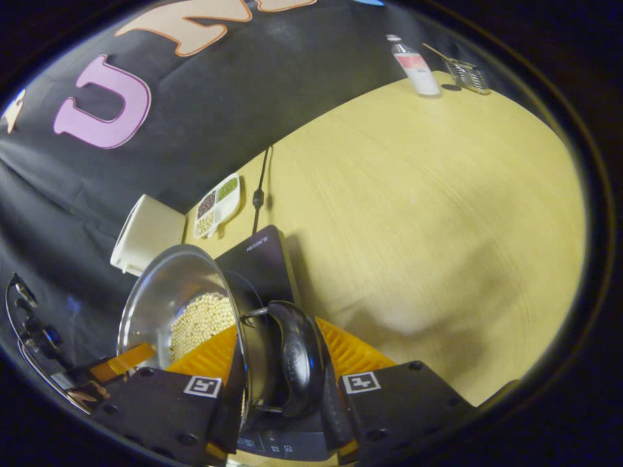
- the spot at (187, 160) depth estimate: 428 millimetres
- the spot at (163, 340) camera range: 214 millimetres
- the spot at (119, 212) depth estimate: 447 millimetres
